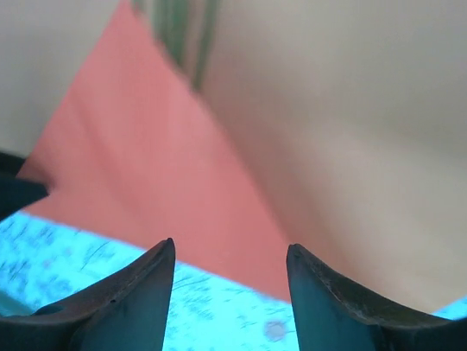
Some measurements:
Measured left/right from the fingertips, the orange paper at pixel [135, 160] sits 88 millimetres left.
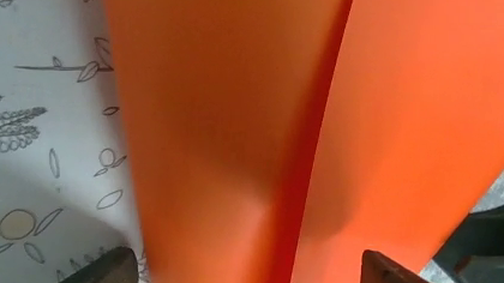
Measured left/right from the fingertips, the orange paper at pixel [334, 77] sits 26 millimetres right.
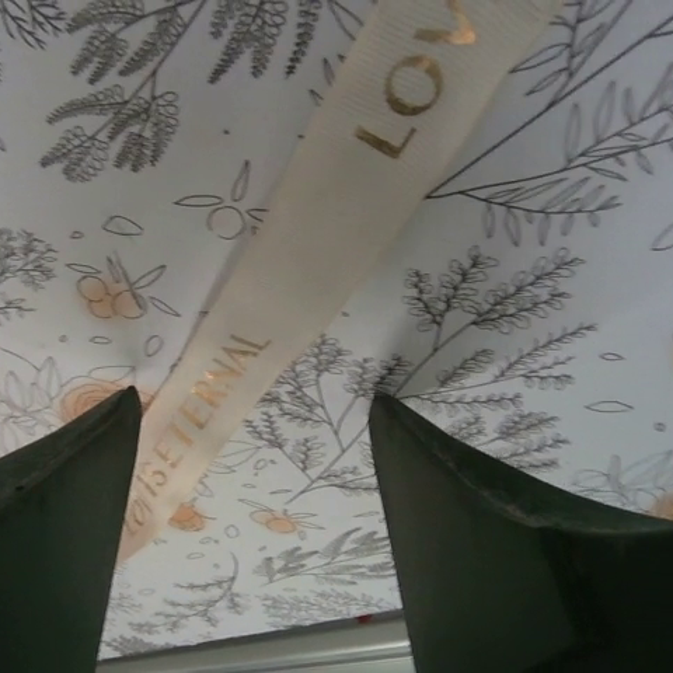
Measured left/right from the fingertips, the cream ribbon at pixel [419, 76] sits 29 millimetres right.
